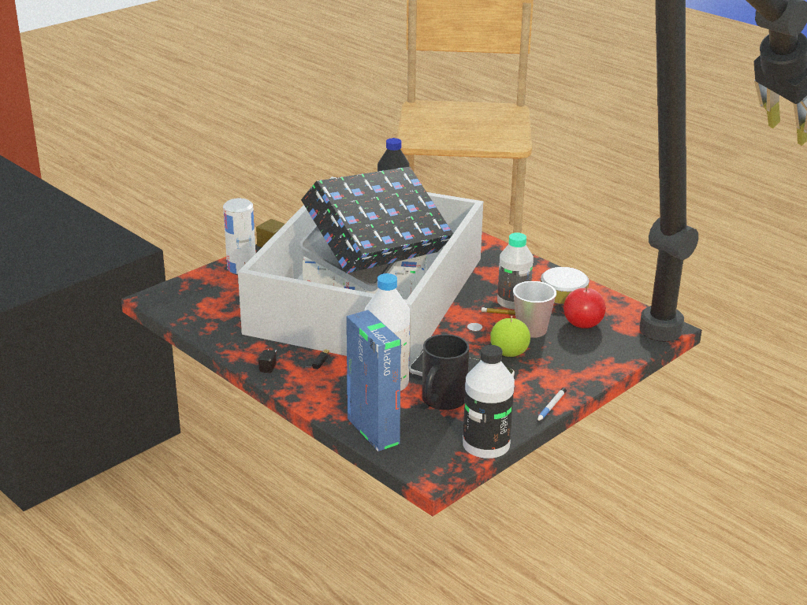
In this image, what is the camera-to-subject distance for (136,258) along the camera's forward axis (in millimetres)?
3027

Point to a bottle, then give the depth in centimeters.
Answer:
[514, 269], 210.9 centimeters

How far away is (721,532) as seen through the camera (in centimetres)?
303.6

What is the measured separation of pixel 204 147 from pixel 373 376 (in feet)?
11.46

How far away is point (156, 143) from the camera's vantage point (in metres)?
5.09

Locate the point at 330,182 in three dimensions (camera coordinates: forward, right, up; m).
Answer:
(2.047, -0.122, 0.200)

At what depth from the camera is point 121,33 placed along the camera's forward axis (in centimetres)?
632.5

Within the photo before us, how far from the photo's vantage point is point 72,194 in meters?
4.66

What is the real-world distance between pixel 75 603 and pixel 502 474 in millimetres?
1119

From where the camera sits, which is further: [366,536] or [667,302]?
[366,536]

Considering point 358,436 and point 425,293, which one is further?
point 425,293

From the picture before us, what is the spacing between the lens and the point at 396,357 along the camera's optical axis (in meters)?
1.73

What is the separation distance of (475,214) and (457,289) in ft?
0.47

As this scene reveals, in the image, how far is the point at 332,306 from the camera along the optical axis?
197.4 centimetres

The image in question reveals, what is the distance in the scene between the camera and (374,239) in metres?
2.03

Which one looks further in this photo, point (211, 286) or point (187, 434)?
point (187, 434)

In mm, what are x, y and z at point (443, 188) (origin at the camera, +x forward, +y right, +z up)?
(4747, 154, 440)

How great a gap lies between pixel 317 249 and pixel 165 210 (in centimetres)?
255.3
